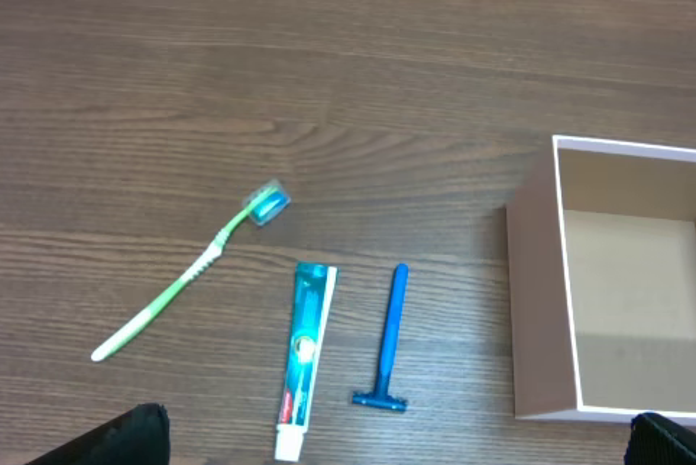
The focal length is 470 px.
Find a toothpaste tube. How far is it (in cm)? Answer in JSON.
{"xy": [314, 288], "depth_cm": 36.5}
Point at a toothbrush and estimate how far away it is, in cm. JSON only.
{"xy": [269, 197], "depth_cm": 38.6}
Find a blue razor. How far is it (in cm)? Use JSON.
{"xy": [378, 399], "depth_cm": 34.1}
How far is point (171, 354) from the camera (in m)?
0.344
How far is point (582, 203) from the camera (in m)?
0.412
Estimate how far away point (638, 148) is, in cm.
33.6
